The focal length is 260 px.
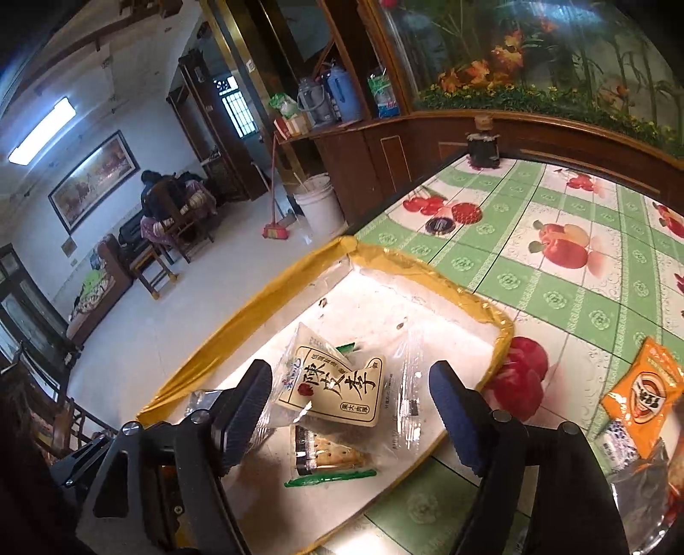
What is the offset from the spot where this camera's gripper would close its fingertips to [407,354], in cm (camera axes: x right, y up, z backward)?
(4.4, -1.0, -6.8)

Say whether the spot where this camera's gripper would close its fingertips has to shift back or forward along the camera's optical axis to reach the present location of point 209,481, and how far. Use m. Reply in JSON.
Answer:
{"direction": "back", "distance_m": 0.084}

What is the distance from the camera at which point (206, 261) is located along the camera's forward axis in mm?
2480

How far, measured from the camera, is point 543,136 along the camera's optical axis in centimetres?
67.7

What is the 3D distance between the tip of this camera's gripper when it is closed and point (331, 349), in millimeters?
34

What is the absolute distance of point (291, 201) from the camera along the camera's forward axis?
2356 mm

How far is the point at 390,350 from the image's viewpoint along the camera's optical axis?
8.05 inches

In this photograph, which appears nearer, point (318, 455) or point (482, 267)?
point (318, 455)

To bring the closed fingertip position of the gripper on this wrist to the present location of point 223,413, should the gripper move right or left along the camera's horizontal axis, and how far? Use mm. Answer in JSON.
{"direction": "left", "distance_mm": 43}

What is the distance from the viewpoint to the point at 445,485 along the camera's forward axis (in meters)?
0.12

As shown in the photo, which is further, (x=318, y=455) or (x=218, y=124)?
(x=218, y=124)

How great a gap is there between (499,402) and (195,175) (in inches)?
188.13

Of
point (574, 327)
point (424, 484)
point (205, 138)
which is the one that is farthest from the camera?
point (205, 138)

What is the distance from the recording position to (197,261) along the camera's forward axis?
2.59 metres

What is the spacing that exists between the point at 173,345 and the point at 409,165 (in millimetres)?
2009

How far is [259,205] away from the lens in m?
3.11

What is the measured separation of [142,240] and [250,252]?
266.1cm

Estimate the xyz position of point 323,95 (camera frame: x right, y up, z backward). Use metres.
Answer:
(-0.148, 1.169, -1.219)

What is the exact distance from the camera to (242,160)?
313.7 centimetres

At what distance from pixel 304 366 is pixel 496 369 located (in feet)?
0.39

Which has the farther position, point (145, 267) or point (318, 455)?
point (145, 267)

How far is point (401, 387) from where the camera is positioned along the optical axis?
18.0cm

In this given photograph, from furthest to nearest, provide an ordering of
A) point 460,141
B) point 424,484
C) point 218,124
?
point 218,124 → point 460,141 → point 424,484

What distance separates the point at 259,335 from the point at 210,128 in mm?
3804

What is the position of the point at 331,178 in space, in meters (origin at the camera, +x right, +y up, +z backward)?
(-0.111, 0.753, -1.600)

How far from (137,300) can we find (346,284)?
11.763 feet

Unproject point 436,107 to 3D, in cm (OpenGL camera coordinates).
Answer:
(41.3, 88.7, -96.8)
